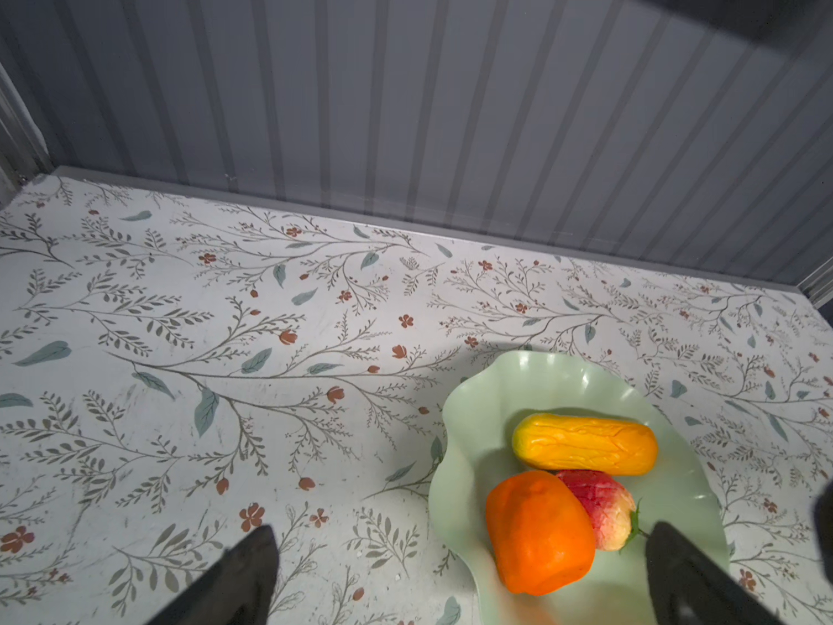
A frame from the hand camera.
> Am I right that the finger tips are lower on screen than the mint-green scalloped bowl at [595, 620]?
no
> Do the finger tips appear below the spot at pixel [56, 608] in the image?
no
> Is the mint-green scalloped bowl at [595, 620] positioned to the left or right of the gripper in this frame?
right
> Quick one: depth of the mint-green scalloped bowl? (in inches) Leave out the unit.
10.2
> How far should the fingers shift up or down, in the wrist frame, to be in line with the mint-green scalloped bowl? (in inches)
7.7 down
